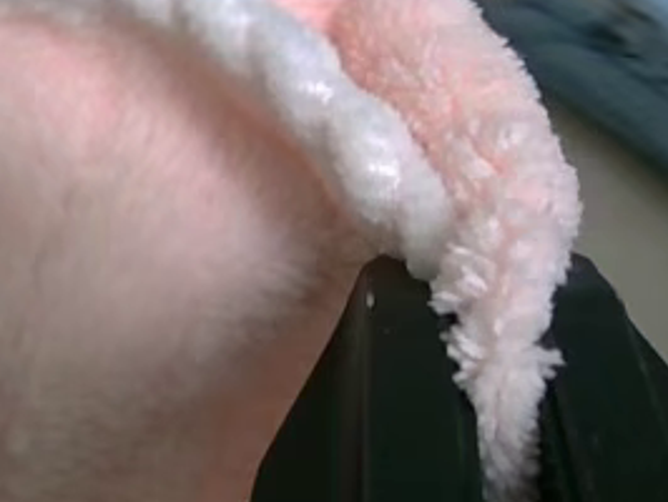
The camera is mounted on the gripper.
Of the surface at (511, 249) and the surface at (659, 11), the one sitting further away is the surface at (659, 11).
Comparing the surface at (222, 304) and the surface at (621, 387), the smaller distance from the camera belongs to the surface at (621, 387).
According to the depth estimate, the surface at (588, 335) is 7.1 cm from the camera.
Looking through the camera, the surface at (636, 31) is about 34.3 cm away.
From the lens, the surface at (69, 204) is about 10.3 cm away.
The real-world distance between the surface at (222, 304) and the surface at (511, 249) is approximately 3.4 cm.
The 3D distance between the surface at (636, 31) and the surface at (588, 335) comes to 29.8 cm.
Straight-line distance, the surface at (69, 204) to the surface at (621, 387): 6.0 cm.
